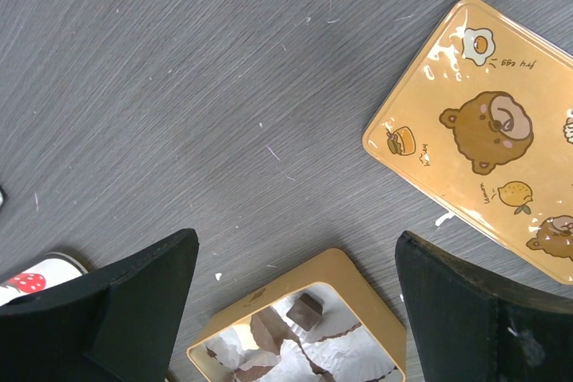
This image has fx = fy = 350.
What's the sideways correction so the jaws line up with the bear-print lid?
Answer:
Looks like 5.4 inches to the right.
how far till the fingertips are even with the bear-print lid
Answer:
The bear-print lid: 3.7 inches.
